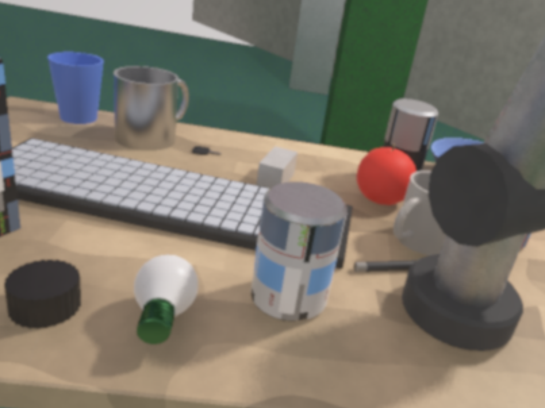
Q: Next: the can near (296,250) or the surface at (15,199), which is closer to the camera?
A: The can near (296,250).
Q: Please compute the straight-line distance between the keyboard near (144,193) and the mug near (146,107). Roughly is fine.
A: About 7 inches.
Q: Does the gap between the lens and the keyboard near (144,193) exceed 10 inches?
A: Yep.
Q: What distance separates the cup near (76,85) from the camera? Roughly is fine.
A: About 30 inches.
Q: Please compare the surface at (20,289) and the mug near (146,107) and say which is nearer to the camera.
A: The surface at (20,289).
